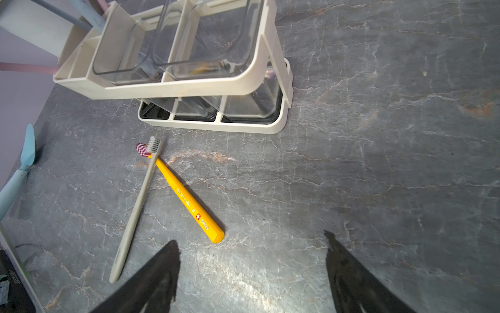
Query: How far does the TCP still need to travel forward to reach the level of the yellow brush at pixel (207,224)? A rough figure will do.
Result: Approx. 8 cm.
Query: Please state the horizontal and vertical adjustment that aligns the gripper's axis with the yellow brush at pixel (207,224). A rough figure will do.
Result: Left by 5 cm, then down by 6 cm.
